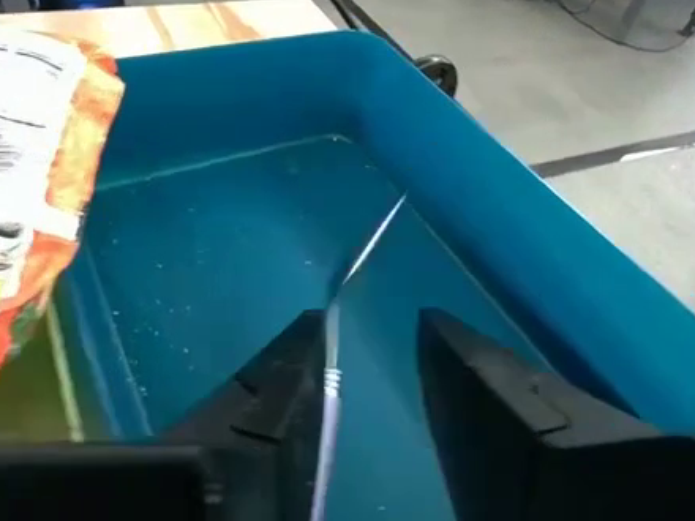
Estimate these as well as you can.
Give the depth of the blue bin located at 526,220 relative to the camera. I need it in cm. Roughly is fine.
about 23 cm
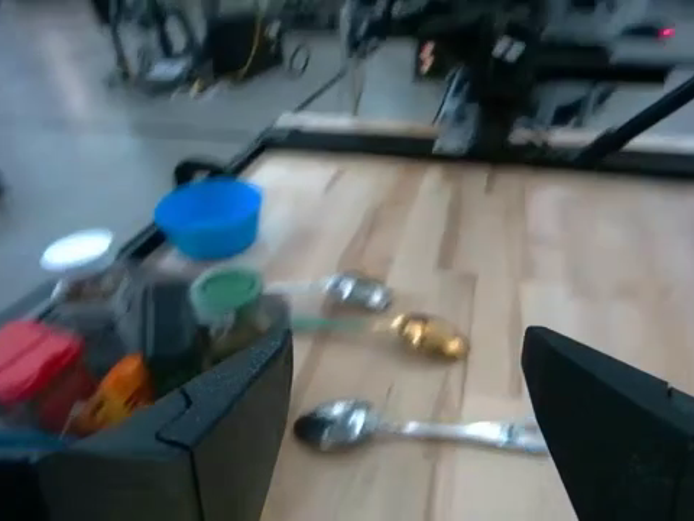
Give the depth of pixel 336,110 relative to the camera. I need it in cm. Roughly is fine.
about 369 cm
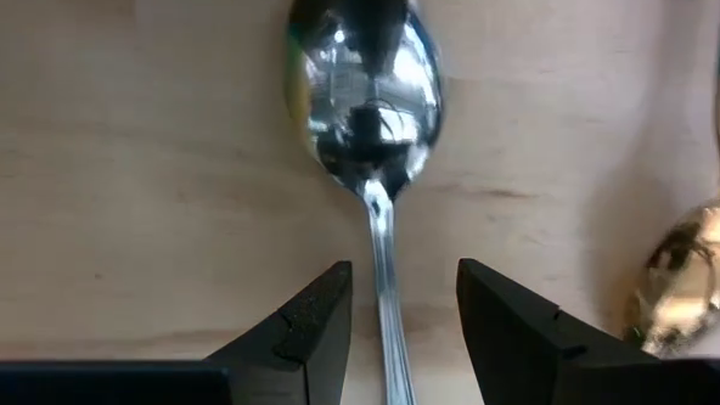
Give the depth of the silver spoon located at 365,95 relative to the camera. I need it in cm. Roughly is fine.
about 10 cm
